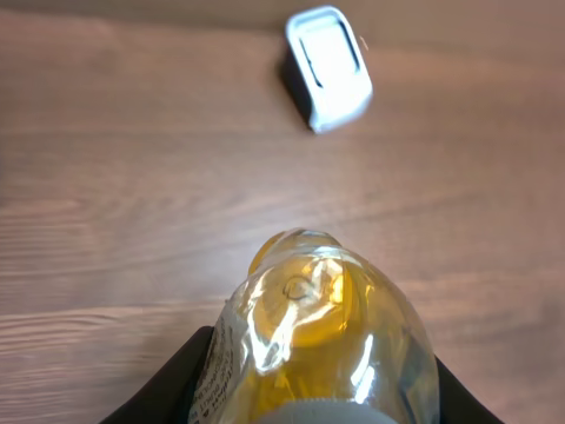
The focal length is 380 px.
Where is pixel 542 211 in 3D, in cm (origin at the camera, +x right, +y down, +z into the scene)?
(40.4, -0.1, 57.9)

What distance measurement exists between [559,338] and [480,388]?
0.151 m

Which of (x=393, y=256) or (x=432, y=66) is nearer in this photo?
(x=393, y=256)

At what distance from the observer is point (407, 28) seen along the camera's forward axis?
62.9 centimetres

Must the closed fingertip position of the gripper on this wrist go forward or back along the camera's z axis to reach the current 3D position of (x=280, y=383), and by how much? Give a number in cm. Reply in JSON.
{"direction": "back", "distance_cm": 2.1}

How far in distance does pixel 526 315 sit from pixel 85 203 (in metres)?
0.593

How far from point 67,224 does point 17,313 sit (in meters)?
0.103

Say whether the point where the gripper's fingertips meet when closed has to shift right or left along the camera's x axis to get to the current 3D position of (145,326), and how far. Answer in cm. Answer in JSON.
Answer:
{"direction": "left", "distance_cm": 15.1}

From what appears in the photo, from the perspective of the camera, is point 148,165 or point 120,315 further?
point 148,165

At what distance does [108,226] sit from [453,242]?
44.9 centimetres

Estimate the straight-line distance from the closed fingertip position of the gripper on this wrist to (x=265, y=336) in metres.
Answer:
0.017

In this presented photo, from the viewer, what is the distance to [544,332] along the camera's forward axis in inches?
20.39

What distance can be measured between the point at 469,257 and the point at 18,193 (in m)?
0.571

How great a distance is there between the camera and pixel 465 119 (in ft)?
1.969

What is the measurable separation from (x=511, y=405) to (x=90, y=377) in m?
0.504

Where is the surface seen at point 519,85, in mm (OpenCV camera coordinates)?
(414, -221, 650)

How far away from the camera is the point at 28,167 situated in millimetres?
442

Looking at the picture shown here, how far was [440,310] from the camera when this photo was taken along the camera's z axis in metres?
0.496

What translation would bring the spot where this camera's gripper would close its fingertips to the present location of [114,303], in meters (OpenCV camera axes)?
(-0.184, 0.065, 0.323)

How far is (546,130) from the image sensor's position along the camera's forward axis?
0.633 m

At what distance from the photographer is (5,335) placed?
15.30 inches

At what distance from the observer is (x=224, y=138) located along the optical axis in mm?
504

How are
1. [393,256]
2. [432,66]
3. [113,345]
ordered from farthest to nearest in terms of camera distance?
1. [432,66]
2. [393,256]
3. [113,345]

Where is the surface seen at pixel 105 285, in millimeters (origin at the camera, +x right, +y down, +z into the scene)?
(-193, 80, 422)

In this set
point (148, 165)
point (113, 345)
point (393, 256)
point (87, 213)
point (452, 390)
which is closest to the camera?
point (452, 390)

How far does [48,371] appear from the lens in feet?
1.271

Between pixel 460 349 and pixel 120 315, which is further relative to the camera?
pixel 460 349
